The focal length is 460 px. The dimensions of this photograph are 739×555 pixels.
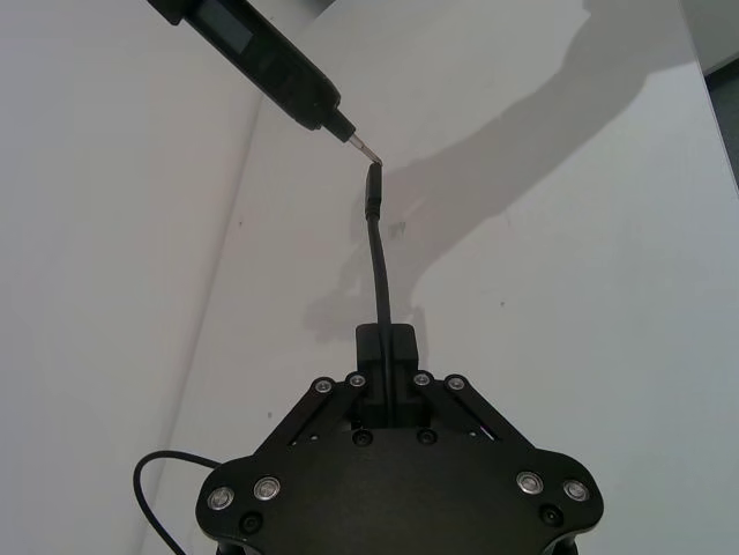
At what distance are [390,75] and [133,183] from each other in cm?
33.4

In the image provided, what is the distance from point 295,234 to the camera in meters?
0.471

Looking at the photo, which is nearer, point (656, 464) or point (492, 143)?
point (656, 464)

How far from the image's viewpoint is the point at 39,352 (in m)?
0.404

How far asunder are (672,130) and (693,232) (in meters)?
0.077

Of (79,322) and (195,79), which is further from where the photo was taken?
(195,79)

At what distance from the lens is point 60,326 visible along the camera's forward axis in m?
0.427

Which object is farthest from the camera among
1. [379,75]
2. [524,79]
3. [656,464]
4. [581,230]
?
[379,75]

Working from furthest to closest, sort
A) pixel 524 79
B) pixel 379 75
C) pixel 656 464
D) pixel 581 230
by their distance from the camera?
pixel 379 75 → pixel 524 79 → pixel 581 230 → pixel 656 464

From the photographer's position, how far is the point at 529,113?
0.352 m

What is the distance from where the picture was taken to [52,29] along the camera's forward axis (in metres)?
0.497

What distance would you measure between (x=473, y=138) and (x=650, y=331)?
0.219m

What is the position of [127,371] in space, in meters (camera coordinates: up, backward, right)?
(-0.103, -0.461, -0.249)

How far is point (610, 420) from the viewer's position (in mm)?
200

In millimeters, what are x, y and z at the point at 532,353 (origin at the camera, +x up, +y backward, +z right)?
(-44, -239, 85)

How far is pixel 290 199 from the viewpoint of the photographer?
52.3 centimetres

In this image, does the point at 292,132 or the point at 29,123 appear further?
the point at 292,132

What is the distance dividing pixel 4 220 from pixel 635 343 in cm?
52.1

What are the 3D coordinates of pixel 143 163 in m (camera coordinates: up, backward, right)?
(0.131, -0.555, -0.279)

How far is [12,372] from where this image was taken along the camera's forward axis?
1.250 ft

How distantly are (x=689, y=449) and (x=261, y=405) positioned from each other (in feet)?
0.907

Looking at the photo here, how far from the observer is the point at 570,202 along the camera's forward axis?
280 mm

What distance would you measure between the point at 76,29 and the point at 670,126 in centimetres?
60.8
